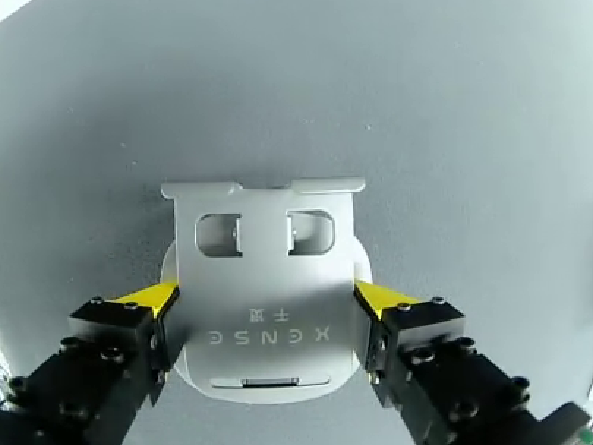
Determine whether the surface at x=385, y=49 is positioned at a distance of less than 8.6 cm from the camera. (yes/no)
=> No.
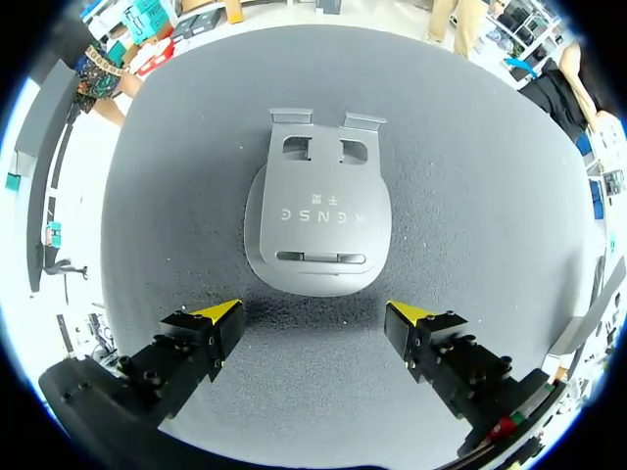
Determine whether the surface at x=484, y=284 is positioned at a distance of less than 20 cm from the camera. (yes/no)
=> Yes.
